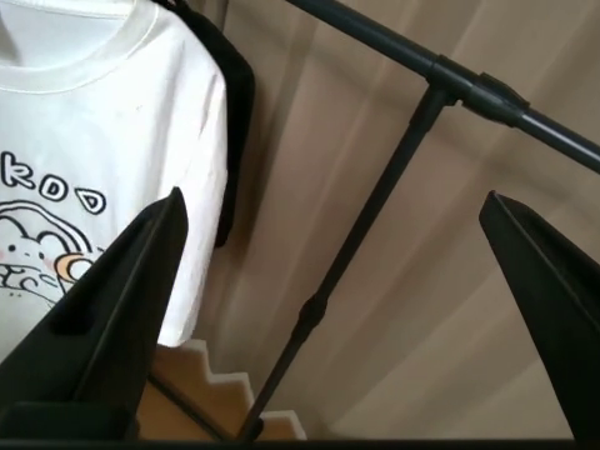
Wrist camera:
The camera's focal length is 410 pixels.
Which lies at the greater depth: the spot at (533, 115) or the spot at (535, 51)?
The farther one is the spot at (535, 51).

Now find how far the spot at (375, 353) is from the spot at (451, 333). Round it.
My estimate is 8 in.

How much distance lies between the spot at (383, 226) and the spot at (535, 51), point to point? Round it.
It's about 15 in.

